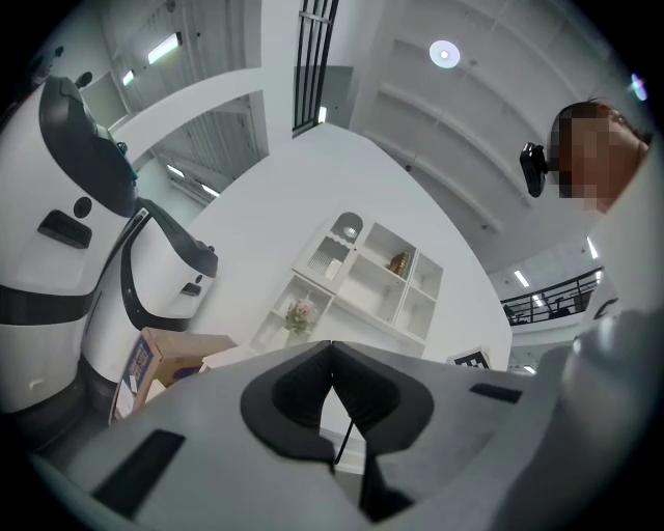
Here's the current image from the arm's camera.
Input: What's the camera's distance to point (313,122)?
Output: Roughly 215.6 centimetres.
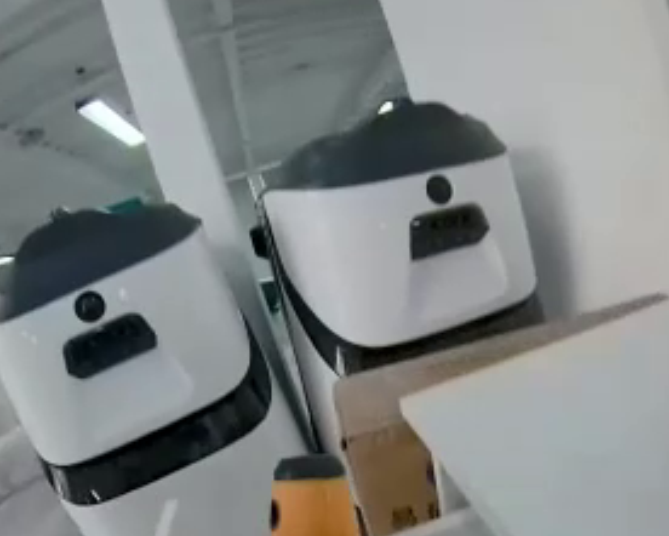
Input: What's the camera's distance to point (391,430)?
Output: Roughly 39.7 centimetres.
